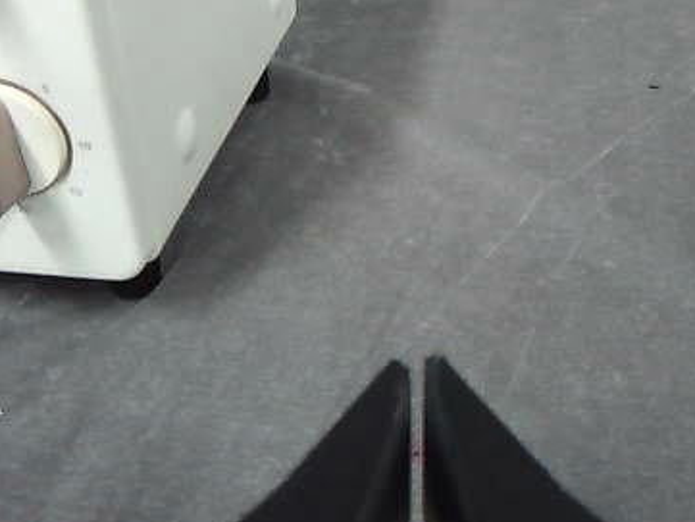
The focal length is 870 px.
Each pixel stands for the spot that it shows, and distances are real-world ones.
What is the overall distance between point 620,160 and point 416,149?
3.58 inches

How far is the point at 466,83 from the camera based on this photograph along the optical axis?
0.43 m

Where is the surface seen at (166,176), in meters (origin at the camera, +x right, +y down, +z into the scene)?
(-0.058, -0.027, 0.283)

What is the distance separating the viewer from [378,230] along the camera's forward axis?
0.34 m

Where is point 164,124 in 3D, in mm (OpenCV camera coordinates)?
(-58, -44, 278)

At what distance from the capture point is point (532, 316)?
30.2 cm

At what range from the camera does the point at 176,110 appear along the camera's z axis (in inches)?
11.26

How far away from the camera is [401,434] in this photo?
102 mm

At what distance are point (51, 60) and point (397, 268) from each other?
0.14 m

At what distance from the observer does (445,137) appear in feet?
1.30

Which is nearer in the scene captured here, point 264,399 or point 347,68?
point 264,399

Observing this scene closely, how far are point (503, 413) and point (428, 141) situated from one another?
16.0 centimetres

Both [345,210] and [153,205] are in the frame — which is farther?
[345,210]

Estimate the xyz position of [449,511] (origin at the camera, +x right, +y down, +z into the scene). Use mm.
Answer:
(11, 27, 98)

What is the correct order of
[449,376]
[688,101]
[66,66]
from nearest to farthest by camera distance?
1. [449,376]
2. [66,66]
3. [688,101]

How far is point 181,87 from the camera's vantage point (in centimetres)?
28.8

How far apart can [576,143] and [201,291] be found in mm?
183

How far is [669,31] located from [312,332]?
30.6 cm

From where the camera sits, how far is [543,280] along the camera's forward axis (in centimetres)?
31.6

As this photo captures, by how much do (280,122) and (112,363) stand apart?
16.0cm

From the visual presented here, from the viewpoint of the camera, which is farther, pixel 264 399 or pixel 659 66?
pixel 659 66

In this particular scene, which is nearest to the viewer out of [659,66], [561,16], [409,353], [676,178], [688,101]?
[409,353]

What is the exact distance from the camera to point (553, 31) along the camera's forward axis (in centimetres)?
48.1
